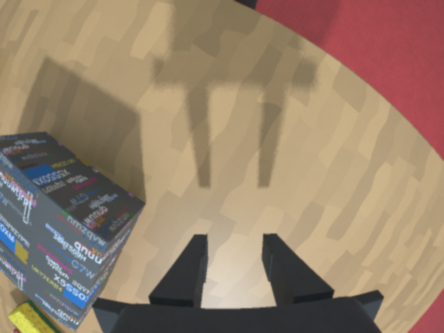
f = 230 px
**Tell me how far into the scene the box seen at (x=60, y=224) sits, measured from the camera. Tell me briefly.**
From the lens, the box seen at (x=60, y=224) is about 9.1 centimeters away.

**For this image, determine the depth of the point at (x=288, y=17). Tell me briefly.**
The point at (x=288, y=17) appears at a camera distance of 72.8 centimeters.

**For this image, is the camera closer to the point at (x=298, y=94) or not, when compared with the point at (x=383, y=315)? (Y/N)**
Y

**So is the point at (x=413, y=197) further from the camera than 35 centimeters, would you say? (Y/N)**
N

